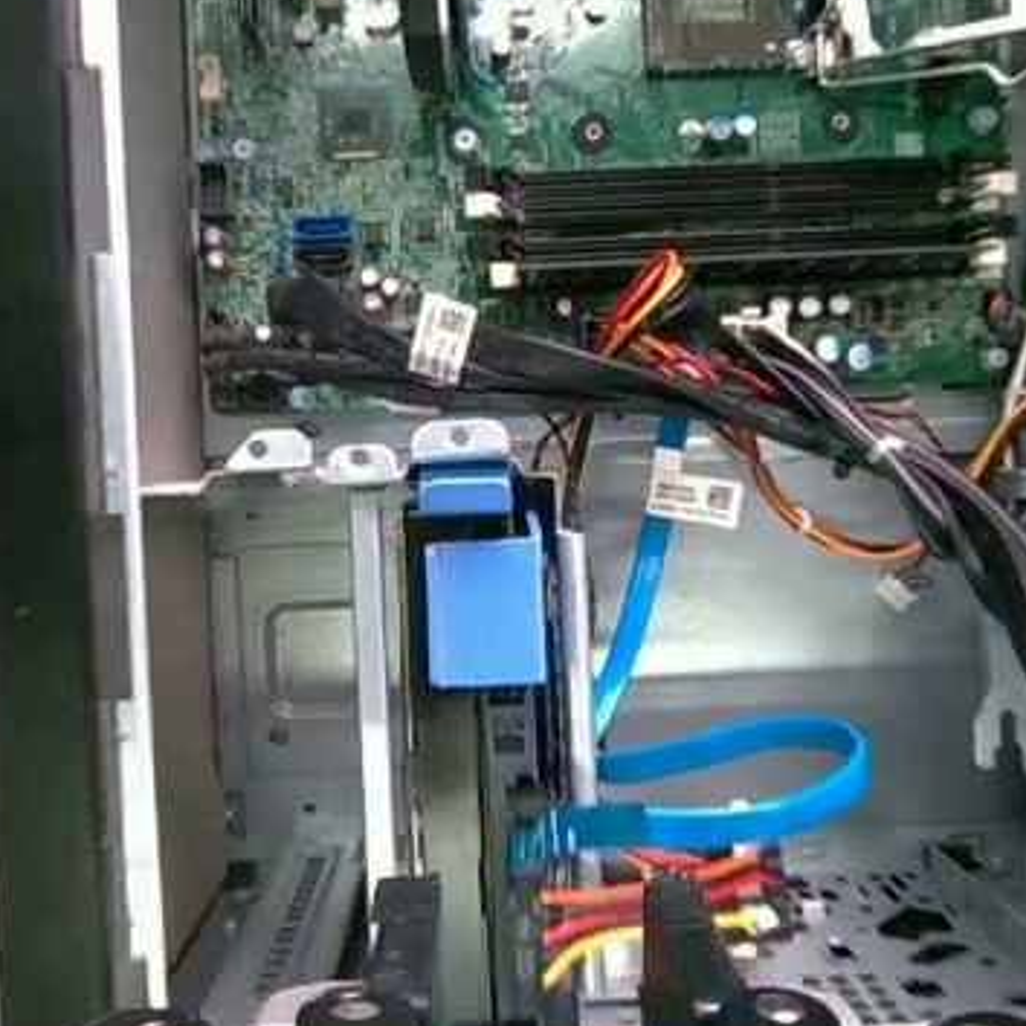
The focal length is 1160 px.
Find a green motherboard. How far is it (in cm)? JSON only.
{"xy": [630, 94], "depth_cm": 34.5}
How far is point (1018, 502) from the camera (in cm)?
32.1
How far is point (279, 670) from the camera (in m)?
0.36
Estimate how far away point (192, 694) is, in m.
0.33
